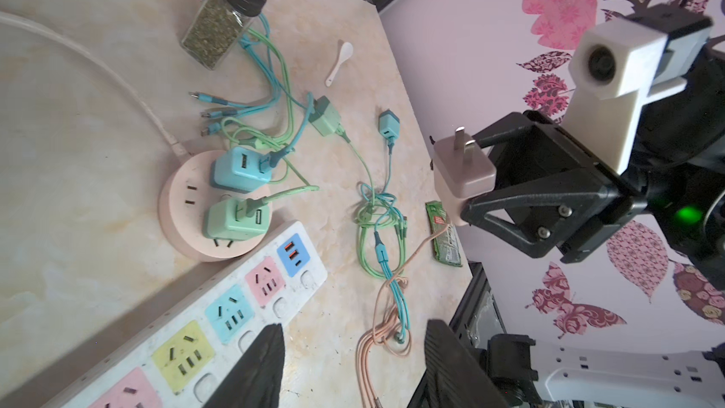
### The direction from the plug at (x=465, y=168) to the white power strip at (x=134, y=400) in the image: down or up?
down

### From the plug at (x=465, y=168), is the gripper toward the right or left edge of the image?
left

### Moving the plug at (x=465, y=168) horizontally to reach the white power strip at (x=134, y=400): right or left?
left

